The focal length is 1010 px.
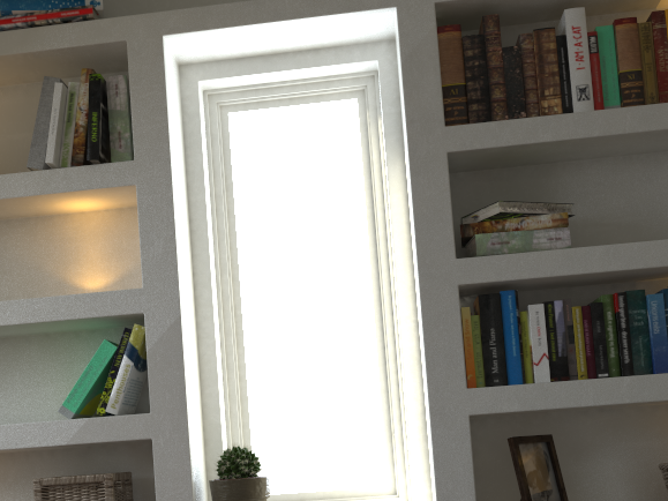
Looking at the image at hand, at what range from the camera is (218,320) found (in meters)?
2.83

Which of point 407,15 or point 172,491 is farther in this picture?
point 407,15

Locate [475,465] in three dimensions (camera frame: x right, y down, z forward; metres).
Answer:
(0.37, 0.56, 2.64)

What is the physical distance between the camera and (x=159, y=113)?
2661 millimetres

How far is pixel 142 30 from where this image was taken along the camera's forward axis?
8.88ft

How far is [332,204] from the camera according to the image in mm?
2964

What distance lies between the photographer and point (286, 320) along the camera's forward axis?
2.91 m

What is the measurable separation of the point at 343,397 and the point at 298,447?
19 cm

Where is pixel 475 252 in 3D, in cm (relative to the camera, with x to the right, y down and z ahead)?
(35, 1, 259)

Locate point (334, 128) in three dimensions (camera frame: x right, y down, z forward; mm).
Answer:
(-3, -345, 3007)

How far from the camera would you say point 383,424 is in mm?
2780

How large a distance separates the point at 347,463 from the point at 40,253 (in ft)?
3.43

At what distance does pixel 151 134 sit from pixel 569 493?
4.67 ft

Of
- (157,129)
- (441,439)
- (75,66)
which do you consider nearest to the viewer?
(441,439)

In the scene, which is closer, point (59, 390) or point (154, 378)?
point (154, 378)

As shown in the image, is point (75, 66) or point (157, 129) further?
point (75, 66)

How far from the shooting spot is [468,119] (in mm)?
2650

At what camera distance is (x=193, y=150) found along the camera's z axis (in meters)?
2.85

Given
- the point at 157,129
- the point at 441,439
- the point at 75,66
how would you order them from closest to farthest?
1. the point at 441,439
2. the point at 157,129
3. the point at 75,66

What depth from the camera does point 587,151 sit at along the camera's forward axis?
271 cm

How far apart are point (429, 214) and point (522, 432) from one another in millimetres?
622

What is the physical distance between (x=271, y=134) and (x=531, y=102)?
76 cm

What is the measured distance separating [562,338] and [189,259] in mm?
998
